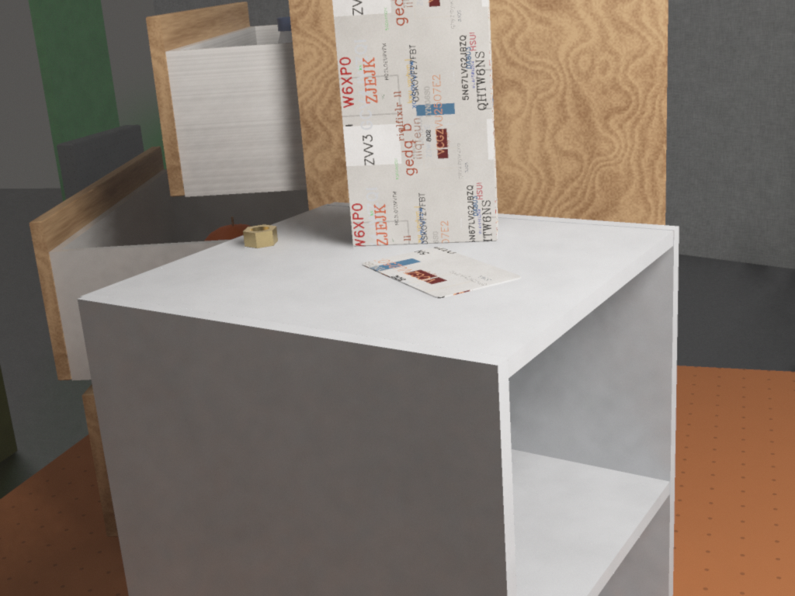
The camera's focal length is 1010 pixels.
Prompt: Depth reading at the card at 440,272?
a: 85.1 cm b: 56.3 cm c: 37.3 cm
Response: b: 56.3 cm

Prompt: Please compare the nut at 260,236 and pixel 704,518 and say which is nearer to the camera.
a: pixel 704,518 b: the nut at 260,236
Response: b: the nut at 260,236

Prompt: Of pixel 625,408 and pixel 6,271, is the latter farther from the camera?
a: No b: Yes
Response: b: Yes

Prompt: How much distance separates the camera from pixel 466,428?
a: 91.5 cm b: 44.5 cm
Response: b: 44.5 cm

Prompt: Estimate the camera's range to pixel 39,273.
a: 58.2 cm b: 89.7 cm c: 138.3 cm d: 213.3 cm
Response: b: 89.7 cm

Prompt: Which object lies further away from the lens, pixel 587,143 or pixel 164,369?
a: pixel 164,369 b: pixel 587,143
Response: b: pixel 587,143

